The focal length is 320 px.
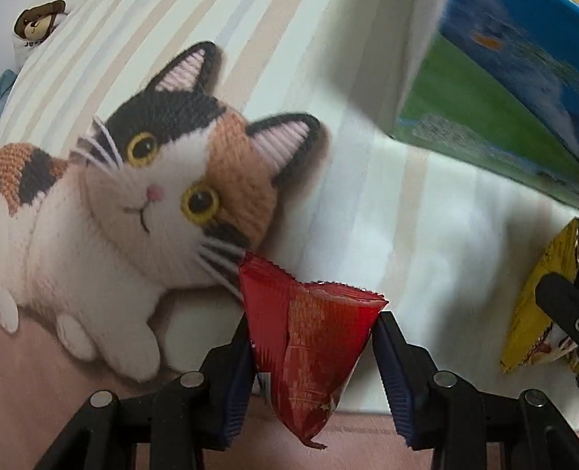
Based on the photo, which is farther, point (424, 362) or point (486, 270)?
point (486, 270)

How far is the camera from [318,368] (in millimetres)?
94

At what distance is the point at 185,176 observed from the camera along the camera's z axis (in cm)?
13.8

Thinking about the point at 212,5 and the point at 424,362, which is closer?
the point at 424,362

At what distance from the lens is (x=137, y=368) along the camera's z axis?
136 millimetres

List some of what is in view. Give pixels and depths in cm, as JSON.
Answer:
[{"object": "red snack packet", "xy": [309, 345], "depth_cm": 9.4}]

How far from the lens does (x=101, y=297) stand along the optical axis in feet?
0.447

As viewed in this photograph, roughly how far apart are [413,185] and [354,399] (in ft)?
0.368

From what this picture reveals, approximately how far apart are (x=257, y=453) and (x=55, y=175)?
0.194m

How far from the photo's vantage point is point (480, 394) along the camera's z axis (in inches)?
2.53

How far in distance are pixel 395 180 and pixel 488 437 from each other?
11.9 centimetres

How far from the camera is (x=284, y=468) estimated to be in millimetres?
141

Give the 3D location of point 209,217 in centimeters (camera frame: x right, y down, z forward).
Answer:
(-3.6, -0.8, 13.7)

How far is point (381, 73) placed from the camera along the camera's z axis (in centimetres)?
14.7

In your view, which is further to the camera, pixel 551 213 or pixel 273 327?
pixel 551 213

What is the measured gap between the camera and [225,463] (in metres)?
0.139

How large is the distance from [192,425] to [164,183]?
10.7cm

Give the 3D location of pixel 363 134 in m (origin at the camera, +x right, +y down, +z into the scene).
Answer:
(0.036, -0.049, 0.146)
